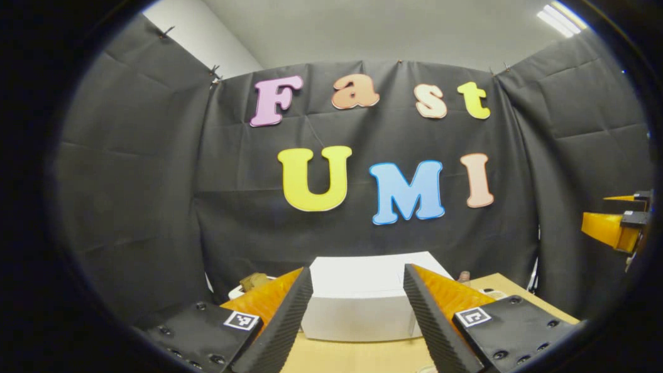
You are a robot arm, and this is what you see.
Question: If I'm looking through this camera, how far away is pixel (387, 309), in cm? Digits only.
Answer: 43.5

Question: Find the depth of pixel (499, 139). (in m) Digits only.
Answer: 0.847

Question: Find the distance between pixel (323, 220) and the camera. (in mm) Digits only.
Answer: 923

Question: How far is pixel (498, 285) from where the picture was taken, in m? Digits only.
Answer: 0.556

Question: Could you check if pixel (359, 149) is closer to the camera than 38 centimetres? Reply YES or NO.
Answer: NO

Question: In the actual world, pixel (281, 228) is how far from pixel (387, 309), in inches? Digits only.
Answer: 24.9

